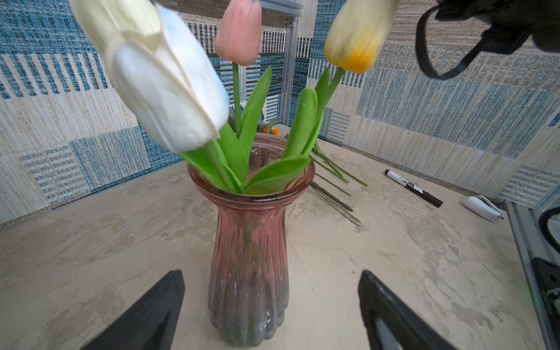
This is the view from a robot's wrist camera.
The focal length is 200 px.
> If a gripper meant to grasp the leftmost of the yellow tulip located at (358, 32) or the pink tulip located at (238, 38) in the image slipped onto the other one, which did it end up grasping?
The yellow tulip.
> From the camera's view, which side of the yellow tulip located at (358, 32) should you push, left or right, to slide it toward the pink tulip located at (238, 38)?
Right.
